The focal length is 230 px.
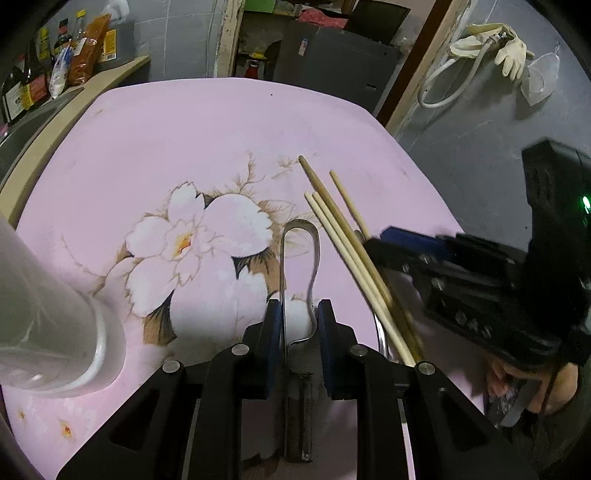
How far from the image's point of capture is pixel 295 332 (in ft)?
0.398

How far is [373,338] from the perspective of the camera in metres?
0.130

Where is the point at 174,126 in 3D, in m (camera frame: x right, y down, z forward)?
(-0.125, -0.124, 0.181)

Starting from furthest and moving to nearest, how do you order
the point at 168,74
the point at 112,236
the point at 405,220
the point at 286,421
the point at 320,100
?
the point at 168,74 → the point at 320,100 → the point at 405,220 → the point at 112,236 → the point at 286,421

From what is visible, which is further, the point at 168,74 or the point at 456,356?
the point at 168,74

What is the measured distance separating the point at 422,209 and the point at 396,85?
877 millimetres

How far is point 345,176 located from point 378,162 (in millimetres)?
64

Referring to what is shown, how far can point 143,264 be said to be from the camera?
11.4cm

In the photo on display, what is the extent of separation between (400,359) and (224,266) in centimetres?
12.6

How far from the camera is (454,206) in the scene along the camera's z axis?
70.6 centimetres

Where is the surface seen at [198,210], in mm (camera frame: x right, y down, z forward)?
(-67, -26, 141)

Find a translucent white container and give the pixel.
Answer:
(41, 318)

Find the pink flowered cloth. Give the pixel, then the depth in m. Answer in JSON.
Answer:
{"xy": [192, 140], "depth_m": 0.176}

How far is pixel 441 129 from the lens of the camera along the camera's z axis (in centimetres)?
68.9

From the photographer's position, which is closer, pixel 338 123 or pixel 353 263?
pixel 353 263

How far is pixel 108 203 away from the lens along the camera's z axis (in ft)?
0.410

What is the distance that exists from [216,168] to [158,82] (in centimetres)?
24.2

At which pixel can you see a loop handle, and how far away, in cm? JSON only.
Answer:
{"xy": [297, 266], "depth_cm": 14.4}

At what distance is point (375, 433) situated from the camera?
0.040 meters

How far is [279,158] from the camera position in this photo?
0.190 metres
